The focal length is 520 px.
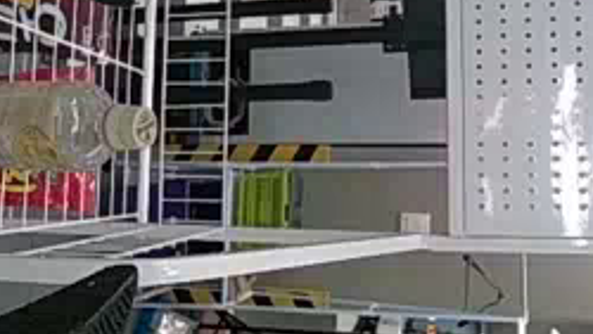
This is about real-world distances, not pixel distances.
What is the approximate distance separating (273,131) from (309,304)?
0.772 m

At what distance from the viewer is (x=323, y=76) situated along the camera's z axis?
2.328m

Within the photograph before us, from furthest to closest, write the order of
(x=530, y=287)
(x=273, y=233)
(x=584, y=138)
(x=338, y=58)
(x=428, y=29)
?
(x=338, y=58) > (x=530, y=287) > (x=428, y=29) > (x=273, y=233) > (x=584, y=138)

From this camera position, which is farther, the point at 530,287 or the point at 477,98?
the point at 530,287

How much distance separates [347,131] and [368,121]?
0.339ft

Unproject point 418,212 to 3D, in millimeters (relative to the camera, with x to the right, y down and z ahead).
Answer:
(508, 185, 2113)

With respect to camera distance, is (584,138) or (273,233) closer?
(584,138)

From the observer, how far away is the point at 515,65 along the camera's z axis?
0.505m

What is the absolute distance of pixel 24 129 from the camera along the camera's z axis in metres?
0.348

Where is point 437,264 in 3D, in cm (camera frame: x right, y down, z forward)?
(57.7, 39.4, 208.1)

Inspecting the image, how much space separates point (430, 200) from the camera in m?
2.101

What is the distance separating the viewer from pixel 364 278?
216.7cm

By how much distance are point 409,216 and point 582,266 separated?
69.5 cm

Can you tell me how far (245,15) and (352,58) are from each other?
2.083ft

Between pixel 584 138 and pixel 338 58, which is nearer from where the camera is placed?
pixel 584 138

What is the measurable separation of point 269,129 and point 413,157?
668 millimetres

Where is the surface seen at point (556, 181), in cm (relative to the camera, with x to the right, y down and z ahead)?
(26.0, 1.5, 49.5)

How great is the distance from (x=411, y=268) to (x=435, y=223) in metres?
0.209

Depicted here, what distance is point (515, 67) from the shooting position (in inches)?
19.87

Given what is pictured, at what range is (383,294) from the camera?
2.144 m

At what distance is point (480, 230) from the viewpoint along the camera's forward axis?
0.511m

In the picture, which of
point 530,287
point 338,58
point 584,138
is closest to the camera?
point 584,138

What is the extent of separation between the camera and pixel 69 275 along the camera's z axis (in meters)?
0.332
